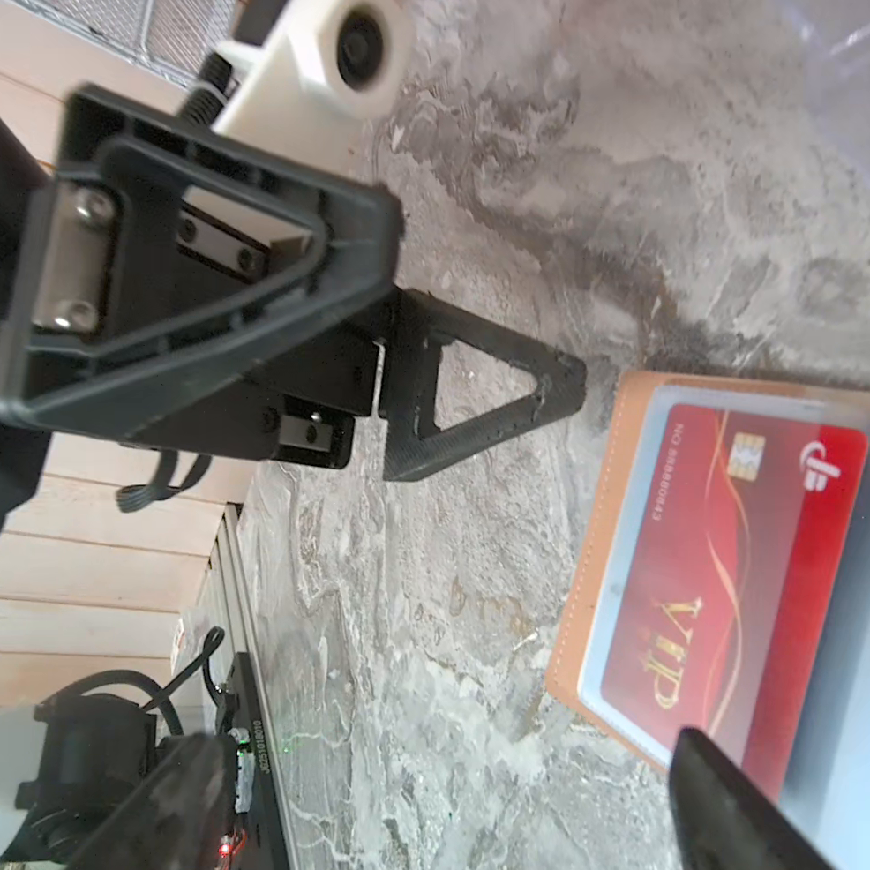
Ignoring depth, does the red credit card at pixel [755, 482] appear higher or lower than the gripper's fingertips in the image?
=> higher
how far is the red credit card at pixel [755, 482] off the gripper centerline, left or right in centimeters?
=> right 7.9
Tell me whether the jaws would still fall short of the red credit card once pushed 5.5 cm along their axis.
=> yes
